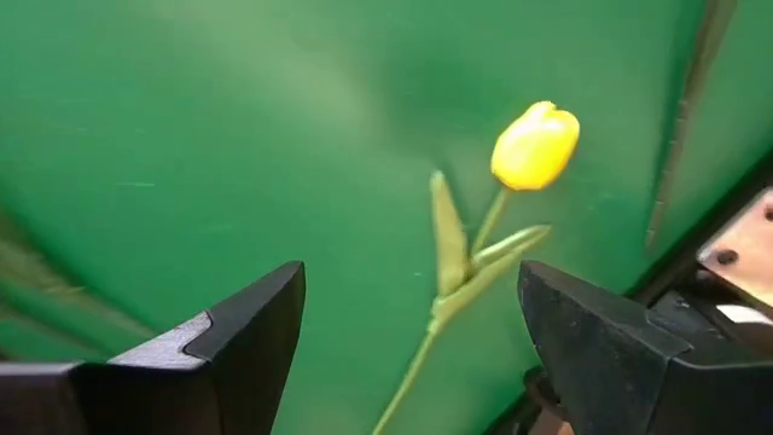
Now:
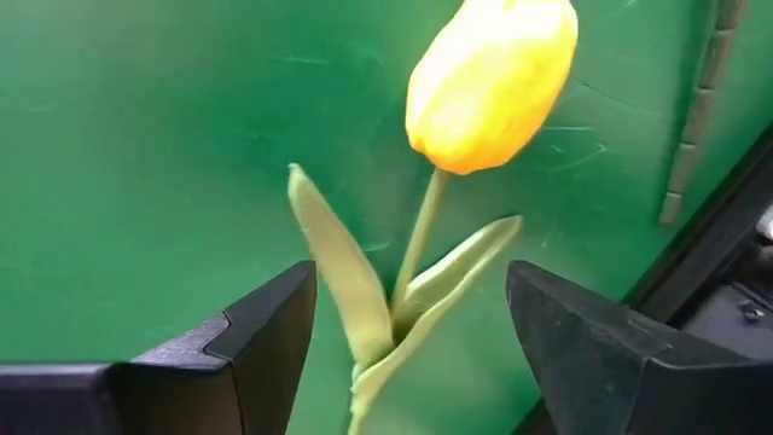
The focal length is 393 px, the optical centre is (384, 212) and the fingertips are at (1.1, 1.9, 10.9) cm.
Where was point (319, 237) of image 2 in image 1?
[442, 209]
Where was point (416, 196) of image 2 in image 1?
[492, 200]
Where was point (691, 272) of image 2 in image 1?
[660, 283]
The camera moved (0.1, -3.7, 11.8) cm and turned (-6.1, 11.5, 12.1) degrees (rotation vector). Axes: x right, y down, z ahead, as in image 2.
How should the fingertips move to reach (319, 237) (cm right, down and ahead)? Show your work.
Same point in image 1: (442, 209)
Lens distortion: small
Corrected for the turn = (442, 209) rotated by (6.1, -11.5, -12.1) degrees = (357, 164)
Shift in y = 164 - 237 = -73 px
Pixels from centre = 164 - 212 = -48 px
Depth = (focal length * move down - pixels from centre * move ahead) / shift = (393 * (-3.7) - (-48) * 11.8) / (-73) = (-1454.1 - (-566.4)) / (-73) = -887.7 / (-73) = 12.2 cm
Right of the camera = (x - centre x) * depth / focal length = (319 - 384) * 12.2 / 393 = -2.0 cm
Down from the camera = (y - centre y) * depth / focal length = (237 - 212) * 12.2 / 393 = 0.8 cm
Offset = (right, down, depth) - fingertips = (-2.0, 0.8, 12.2) - (1.1, 1.9, 10.9) = (-3.1, -1.1, 1.3) cm
Would the fingertips close on that exact spot? maybe
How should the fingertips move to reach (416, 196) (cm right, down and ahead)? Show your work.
Same point in image 1: (492, 200)
Lens distortion: small
Corrected for the turn = (492, 200) rotated by (6.1, -11.5, -12.1) degrees = (403, 145)
Shift in y = 145 - 196 = -51 px
Pixels from centre = 145 - 212 = -67 px
Depth = (focal length * move down - pixels from centre * move ahead) / shift = (393 * (-3.7) - (-67) * 11.8) / (-51) = (-1454.1 - (-790.6)) / (-51) = -663.5 / (-51) = 13.0 cm
Right of the camera = (x - centre x) * depth / focal length = (416 - 384) * 13.0 / 393 = 1.1 cm
Down from the camera = (y - centre y) * depth / focal length = (196 - 212) * 13.0 / 393 = -0.5 cm
Offset = (right, down, depth) - fingertips = (1.1, -0.5, 13.0) - (1.1, 1.9, 10.9) = (0.0, -2.4, 2.1) cm
Would the fingertips close on that exact spot? no
